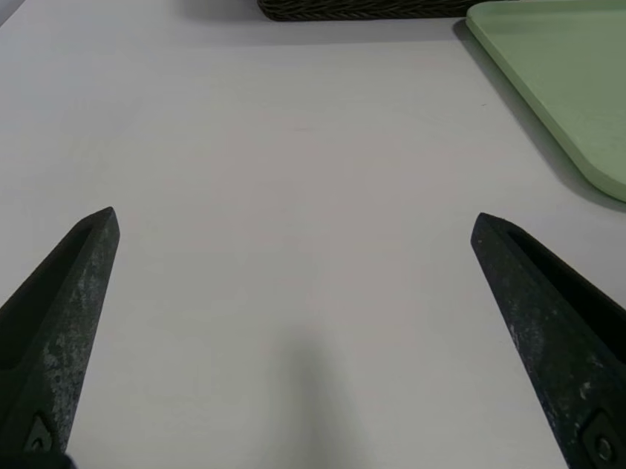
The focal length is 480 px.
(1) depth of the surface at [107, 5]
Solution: 47.0 centimeters.
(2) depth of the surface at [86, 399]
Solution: 17.7 centimeters.
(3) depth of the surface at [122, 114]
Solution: 32.2 centimeters.
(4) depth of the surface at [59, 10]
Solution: 46.0 centimeters.
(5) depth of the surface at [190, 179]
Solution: 27.4 centimeters.
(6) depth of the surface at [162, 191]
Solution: 26.5 centimeters.
